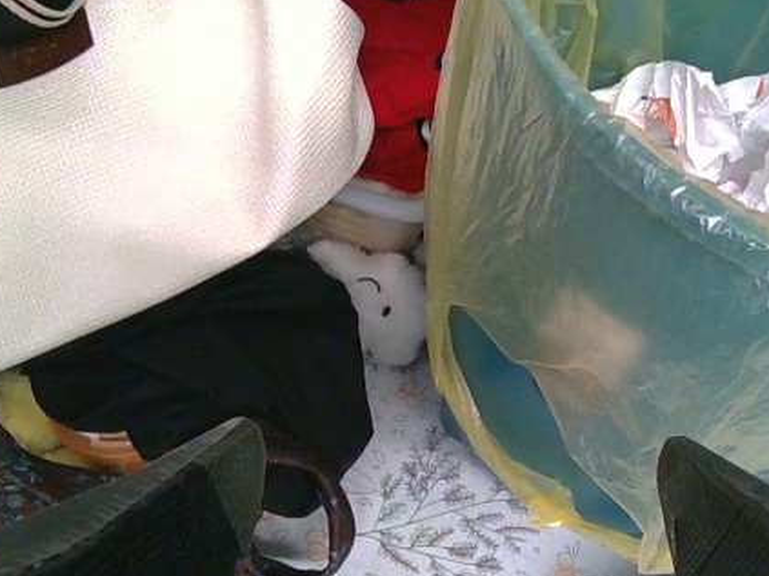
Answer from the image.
**Question:** Is the gripper pointing at the trash bag at (669,304) tightly enough, meaning within 2.6 centimeters?
**Answer:** no

**Question:** How far in the gripper's pointing direction does the trash bag at (669,304) lie beyond the fingertips? A rough figure will do.
**Answer:** 5 centimeters

